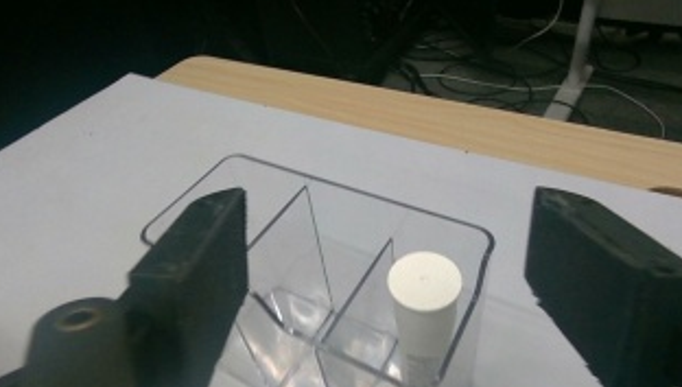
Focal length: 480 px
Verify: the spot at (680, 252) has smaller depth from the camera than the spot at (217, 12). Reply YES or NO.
YES.
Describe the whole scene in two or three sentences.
Two dark gripper jaws are open above a light-coloured surface on a wooden-edged table. Between and below them is a clear plastic container with dividers, and a white cylindrical object stands inside it. The background is dark, with loose cables on the floor.
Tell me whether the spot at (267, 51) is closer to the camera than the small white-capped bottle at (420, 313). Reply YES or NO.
NO.
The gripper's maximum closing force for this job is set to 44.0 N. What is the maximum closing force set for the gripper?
44.0 N
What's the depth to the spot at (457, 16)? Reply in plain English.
The depth of the spot at (457, 16) is 1.674 meters.
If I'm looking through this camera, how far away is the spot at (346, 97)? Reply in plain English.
Relative to the camera, the spot at (346, 97) sits at a depth of 0.484 meters.
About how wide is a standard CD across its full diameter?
12 cm
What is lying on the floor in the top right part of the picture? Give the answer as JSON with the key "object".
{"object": "cables"}
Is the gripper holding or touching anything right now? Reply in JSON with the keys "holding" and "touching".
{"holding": null, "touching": null}
